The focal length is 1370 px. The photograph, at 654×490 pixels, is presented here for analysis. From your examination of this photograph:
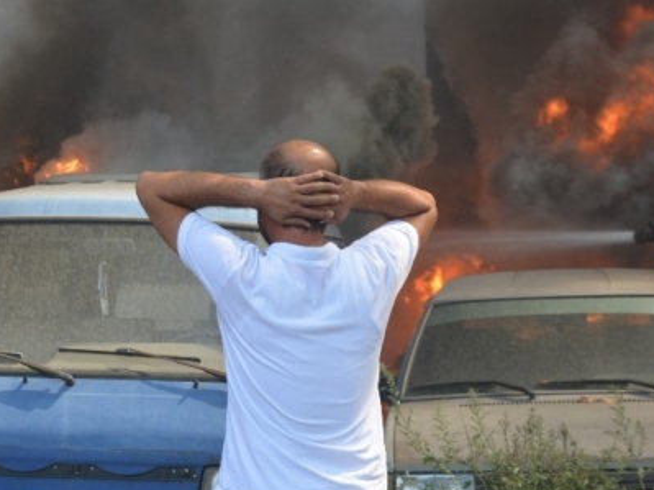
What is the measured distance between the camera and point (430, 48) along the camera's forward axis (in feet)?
75.3

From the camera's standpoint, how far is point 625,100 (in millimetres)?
20789

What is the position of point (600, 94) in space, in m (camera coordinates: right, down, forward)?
(4.11, -2.27, 21.03)

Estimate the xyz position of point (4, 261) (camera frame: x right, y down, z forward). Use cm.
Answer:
(-134, 7, 562)

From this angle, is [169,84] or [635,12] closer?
[635,12]

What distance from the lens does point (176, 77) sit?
2545cm

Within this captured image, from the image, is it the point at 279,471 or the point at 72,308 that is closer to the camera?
the point at 279,471

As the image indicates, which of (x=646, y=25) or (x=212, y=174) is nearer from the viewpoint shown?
(x=212, y=174)

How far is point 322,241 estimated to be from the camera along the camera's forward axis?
3.20m

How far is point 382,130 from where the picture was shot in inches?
844

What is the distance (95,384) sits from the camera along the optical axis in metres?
5.18

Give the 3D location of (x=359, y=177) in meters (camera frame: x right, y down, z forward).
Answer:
(0.50, -1.03, 21.11)

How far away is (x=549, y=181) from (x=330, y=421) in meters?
17.7

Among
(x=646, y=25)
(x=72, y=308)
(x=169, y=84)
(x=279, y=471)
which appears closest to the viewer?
(x=279, y=471)

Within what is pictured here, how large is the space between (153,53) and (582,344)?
19768 mm

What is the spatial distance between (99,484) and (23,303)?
36.1 inches

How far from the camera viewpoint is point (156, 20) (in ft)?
84.3

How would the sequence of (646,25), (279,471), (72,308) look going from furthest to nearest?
(646,25)
(72,308)
(279,471)

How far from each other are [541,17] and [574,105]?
5.79ft

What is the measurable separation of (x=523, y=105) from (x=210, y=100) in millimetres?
6250

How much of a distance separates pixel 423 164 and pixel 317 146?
62.0 ft

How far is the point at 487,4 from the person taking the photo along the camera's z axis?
73.6ft

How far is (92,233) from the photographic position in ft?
18.5
